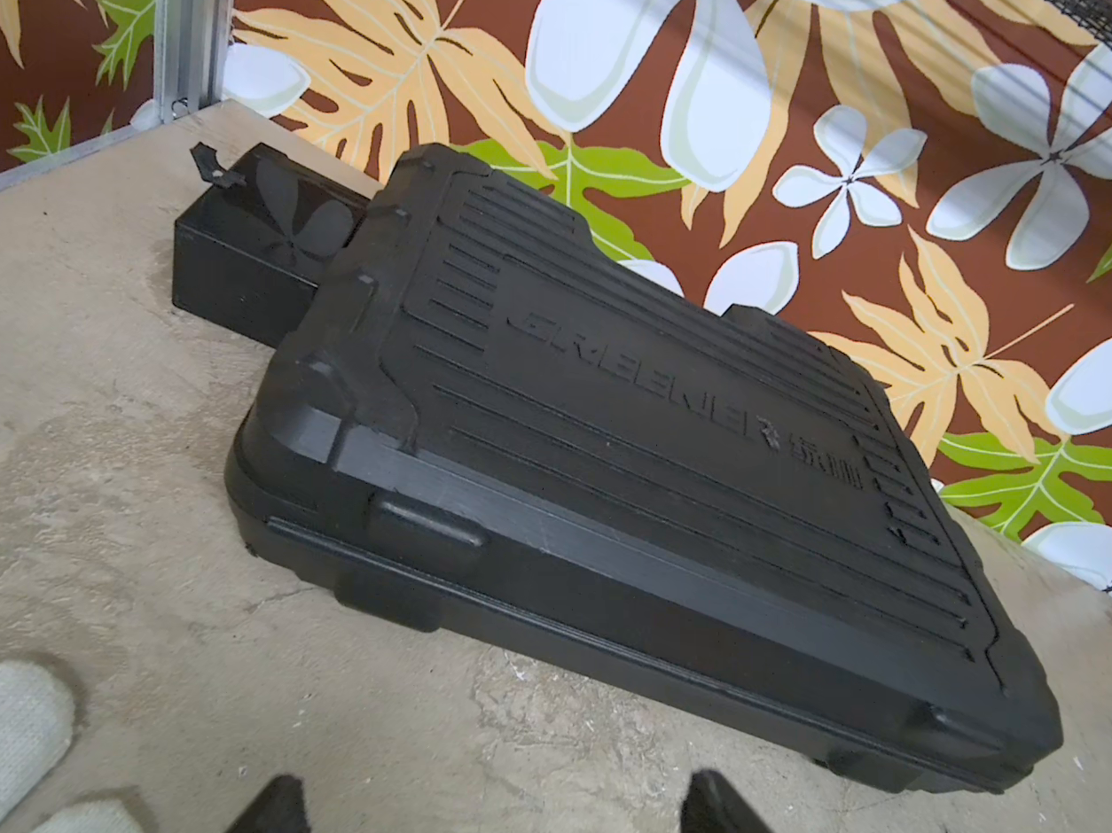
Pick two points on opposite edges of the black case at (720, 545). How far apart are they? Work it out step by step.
Real size ≈ 34.9 cm
Opposite edges: (301, 323), (1059, 725)
Apparent size = √((1059 - 301)² + (725 - 323)²) = 858 px
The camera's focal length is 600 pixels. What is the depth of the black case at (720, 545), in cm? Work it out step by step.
Distance = focal length · real size / apparent size = 600 · 34.9 / 858 = 24.4 cm
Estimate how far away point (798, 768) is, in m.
0.282
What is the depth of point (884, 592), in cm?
26.3
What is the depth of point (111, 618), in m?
0.200
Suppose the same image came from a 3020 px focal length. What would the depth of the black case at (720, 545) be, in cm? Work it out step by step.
Distance = focal length · real size / apparent size = 3020 · 34.9 / 858 = 122.8 cm
